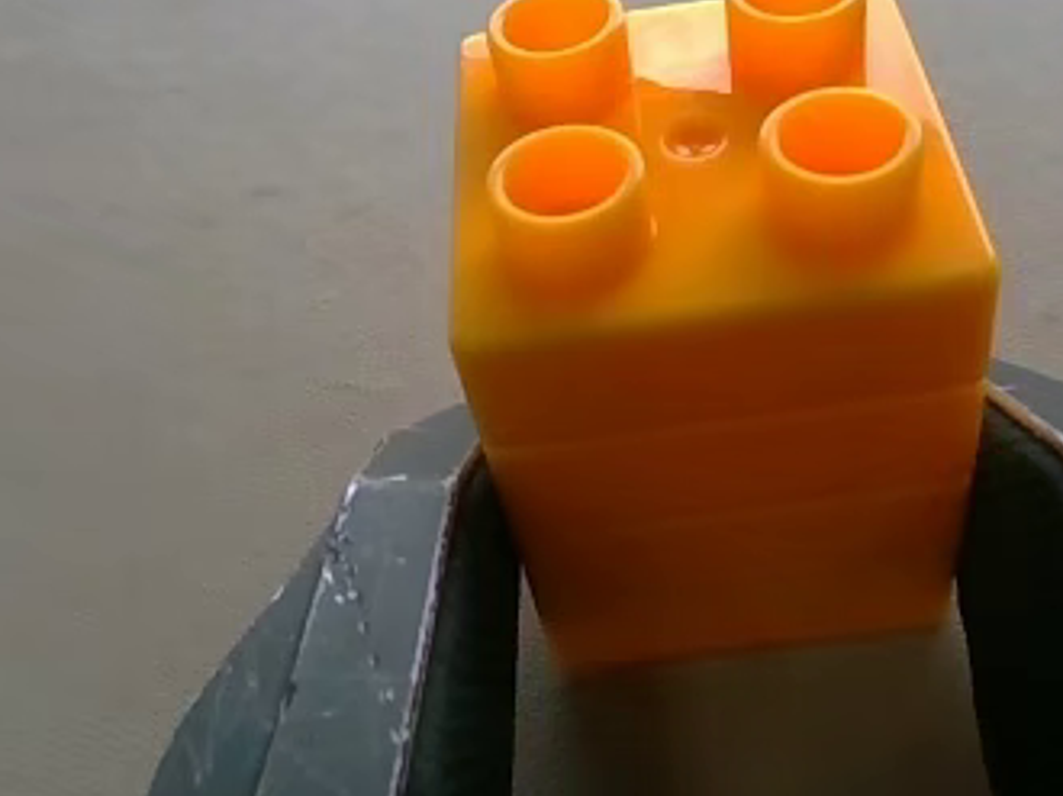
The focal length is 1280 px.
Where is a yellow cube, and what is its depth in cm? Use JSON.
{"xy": [719, 336], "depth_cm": 7.6}
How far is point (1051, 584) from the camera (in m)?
0.081
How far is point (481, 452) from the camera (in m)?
0.090
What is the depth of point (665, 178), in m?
0.084
